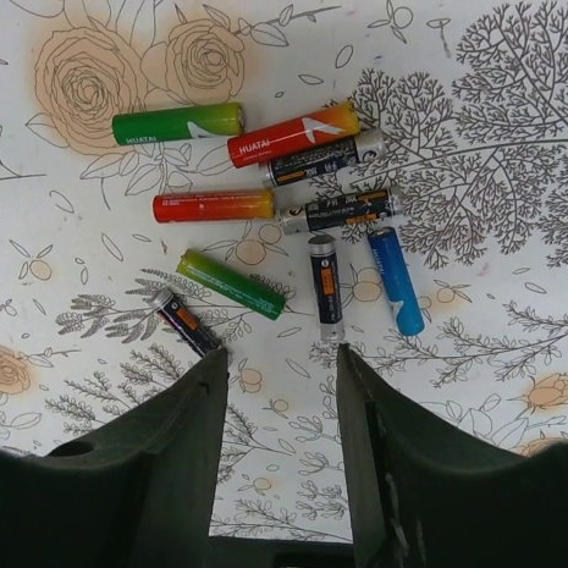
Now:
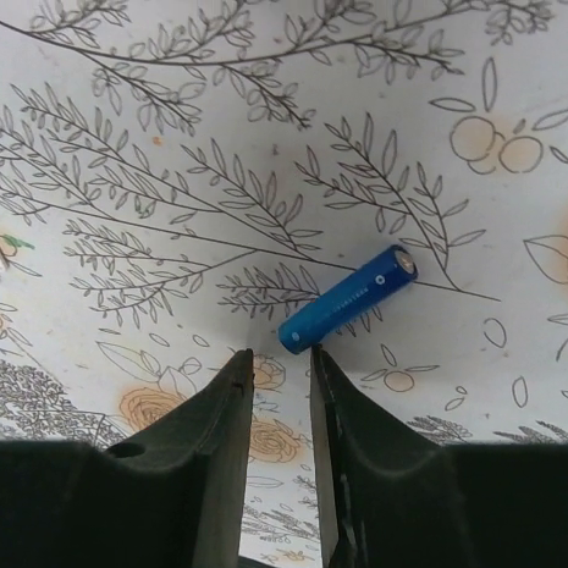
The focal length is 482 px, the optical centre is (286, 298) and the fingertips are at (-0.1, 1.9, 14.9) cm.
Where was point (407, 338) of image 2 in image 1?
[20, 228]
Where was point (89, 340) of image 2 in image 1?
out of view
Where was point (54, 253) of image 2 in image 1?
out of view
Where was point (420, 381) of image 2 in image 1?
[52, 264]
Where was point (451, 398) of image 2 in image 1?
[79, 271]
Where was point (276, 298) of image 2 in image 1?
out of view
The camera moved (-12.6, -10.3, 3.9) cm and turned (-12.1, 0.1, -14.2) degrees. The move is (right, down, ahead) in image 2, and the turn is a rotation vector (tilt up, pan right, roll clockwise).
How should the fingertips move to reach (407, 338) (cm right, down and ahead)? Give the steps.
Match in image 1: (20, 228)
Lens distortion: small
Without the rotation = (20, 228) rotated by (12.1, -0.1, 14.2) degrees = (40, 50)
Disparity in x = 40 - 407 = -367 px
Pixels from centre = 40 - 286 = -246 px
Depth = (focal length × move right - pixels from centre × move ahead) / disparity = (482 × (-12.6) - (-246) × 3.9) / (-367) = (-6073.2 - (-959.4)) / (-367) = -5113.8 / (-367) = 13.9 cm
Right of the camera = (x - centre x) × depth / focal length = (407 - 286) × 13.9 / 482 = 3.5 cm
Down from the camera = (y - centre y) × depth / focal length = (338 - 298) × 13.9 / 482 = 1.2 cm
From the fingertips = (right, down, depth) - fingertips = (3.5, 1.2, 13.9) - (-0.1, 1.9, 14.9) = (3.6, -0.7, -1.0) cm
Between the fingers? maybe
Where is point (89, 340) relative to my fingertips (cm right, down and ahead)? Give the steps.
Match in image 1: out of view, so can't triangulate
Estimated depth ≈ 17.2 cm
Right of the camera = (x - centre x) × depth / focal length = (89 - 286) × 17.2 / 482 = -7.0 cm
Down from the camera = (y - centre y) × depth / focal length = (340 - 298) × 17.2 / 482 = 1.5 cm
From the fingertips = (right, down, depth) - fingertips = (-7.0, 1.5, 17.2) - (-0.1, 1.9, 14.9) = (-6.9, -0.4, 2.3) cm
Between the fingers? no
